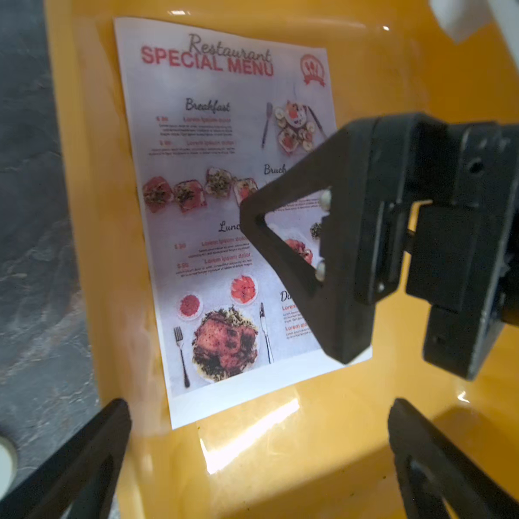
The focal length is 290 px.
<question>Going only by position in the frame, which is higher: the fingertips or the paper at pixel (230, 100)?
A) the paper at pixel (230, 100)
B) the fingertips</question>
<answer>A</answer>
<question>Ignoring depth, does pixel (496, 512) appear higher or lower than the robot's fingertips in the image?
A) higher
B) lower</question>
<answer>B</answer>
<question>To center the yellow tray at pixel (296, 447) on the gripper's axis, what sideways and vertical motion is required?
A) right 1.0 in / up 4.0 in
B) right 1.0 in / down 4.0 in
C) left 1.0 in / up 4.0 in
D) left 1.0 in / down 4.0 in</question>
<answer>B</answer>
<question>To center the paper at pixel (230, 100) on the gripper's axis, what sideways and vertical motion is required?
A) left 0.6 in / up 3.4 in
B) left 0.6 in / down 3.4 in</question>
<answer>A</answer>
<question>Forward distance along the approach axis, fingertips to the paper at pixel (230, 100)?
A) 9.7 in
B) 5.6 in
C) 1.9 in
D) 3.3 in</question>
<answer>B</answer>
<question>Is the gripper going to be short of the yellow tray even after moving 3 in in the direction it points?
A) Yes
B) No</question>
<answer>B</answer>
